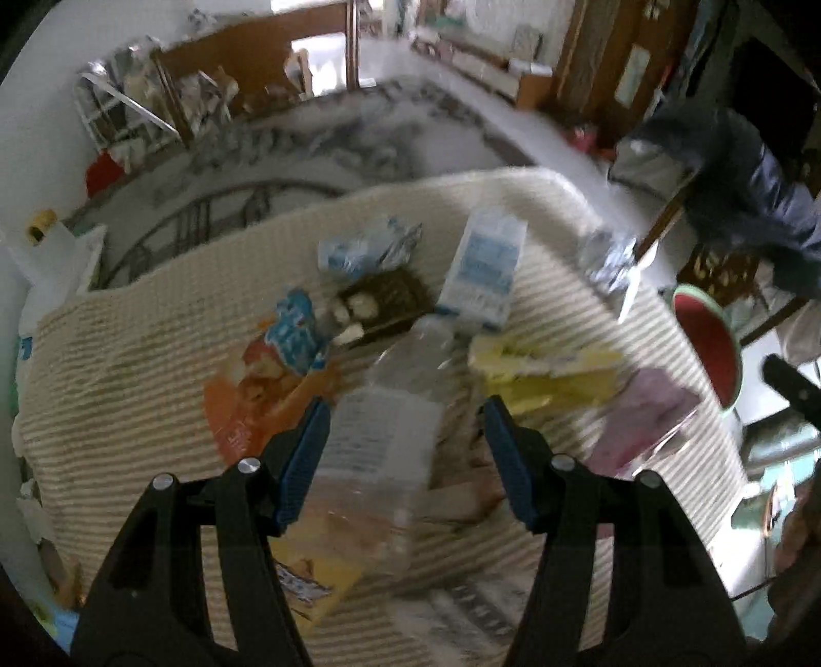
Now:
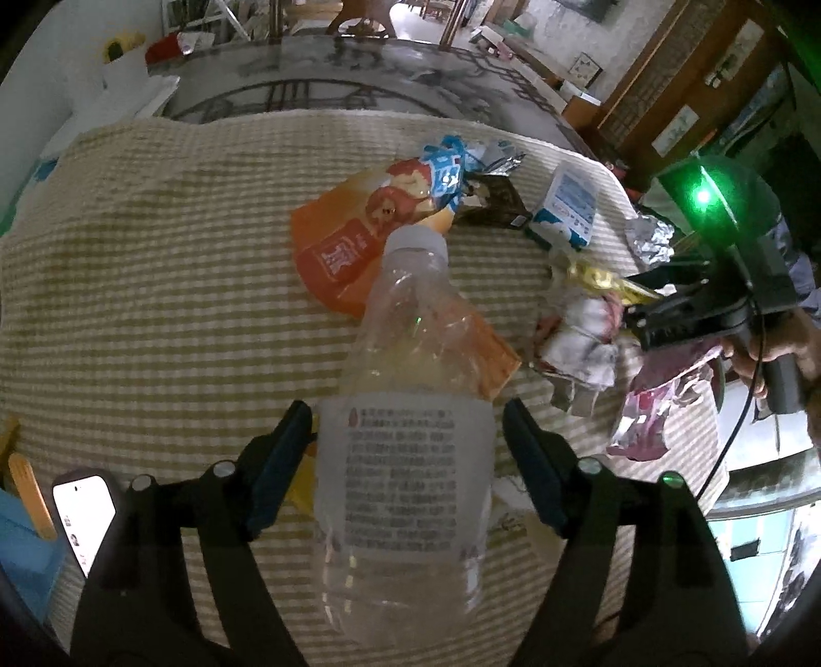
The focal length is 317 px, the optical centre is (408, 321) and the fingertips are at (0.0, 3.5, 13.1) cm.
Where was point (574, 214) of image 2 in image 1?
[484, 291]
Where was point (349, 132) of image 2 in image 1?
[243, 262]
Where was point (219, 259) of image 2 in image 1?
[168, 436]
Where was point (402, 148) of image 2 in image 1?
[290, 267]
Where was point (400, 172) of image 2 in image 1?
[251, 359]
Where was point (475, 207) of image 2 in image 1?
[356, 339]
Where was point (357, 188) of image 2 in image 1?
[228, 378]
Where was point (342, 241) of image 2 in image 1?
[238, 424]
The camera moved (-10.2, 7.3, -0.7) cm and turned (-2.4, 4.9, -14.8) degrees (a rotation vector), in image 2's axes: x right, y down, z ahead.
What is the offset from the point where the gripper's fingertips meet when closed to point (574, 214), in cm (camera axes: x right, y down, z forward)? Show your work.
Match in image 1: (484, 291)
Lens distortion: too large to triangulate
Estimated depth ≈ 23.2 cm
Right of the camera ≈ 14.2 cm
Down from the camera ≈ -9.1 cm
From the fingertips = (right, down, depth) - fingertips = (14.2, -9.1, 23.2) - (0.0, 3.5, 13.1) = (14.2, -12.6, 10.1) cm
Is that point where the fingertips would close? no
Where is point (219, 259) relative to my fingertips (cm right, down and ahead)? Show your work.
Match in image 1: (168, 436)
Lens distortion: too large to triangulate
Estimated depth ≈ 18.4 cm
Right of the camera ≈ -12.8 cm
Down from the camera ≈ -4.2 cm
From the fingertips = (right, down, depth) - fingertips = (-12.8, -4.2, 18.4) - (0.0, 3.5, 13.1) = (-12.8, -7.7, 5.3) cm
Is that point where the fingertips would close? no
